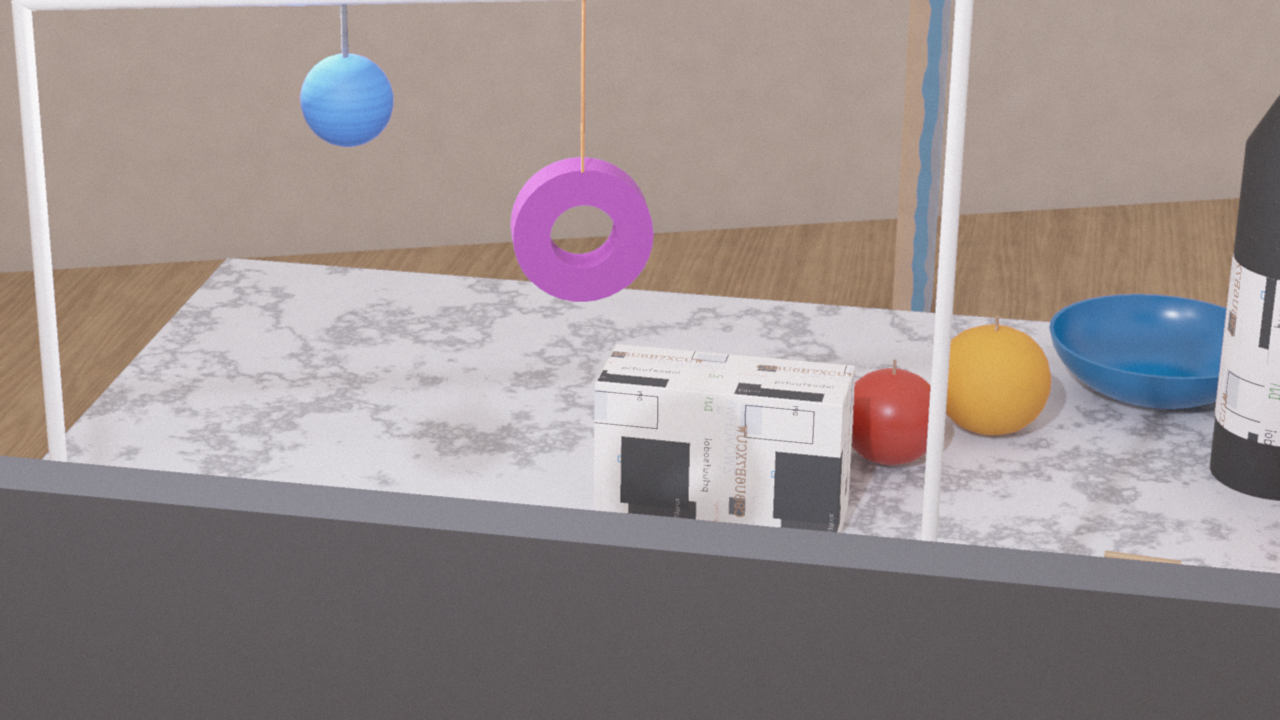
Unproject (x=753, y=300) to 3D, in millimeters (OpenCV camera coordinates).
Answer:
(90, -47, 2026)

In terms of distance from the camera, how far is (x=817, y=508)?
162.2 cm

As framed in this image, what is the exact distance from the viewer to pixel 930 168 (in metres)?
4.280

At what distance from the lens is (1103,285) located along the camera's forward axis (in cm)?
455.3

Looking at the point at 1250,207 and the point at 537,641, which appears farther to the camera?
the point at 1250,207

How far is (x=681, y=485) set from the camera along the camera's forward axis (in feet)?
5.363

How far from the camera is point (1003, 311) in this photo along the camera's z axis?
443.2 centimetres

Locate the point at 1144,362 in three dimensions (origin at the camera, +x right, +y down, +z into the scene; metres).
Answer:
(0.376, 0.002, 1.911)

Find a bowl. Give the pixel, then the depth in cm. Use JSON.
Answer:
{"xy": [1143, 348], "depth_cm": 192.3}

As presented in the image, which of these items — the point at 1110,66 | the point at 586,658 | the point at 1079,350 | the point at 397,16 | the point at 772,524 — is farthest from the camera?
the point at 1110,66

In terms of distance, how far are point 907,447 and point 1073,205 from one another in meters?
3.294

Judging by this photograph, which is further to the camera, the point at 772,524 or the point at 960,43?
the point at 772,524

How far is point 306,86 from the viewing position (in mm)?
1175

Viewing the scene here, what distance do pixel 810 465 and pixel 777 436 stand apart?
2.8cm

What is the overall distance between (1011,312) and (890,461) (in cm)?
274.2

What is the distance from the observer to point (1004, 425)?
5.804ft

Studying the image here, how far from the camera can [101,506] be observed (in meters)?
0.715

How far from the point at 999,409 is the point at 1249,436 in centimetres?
16.9
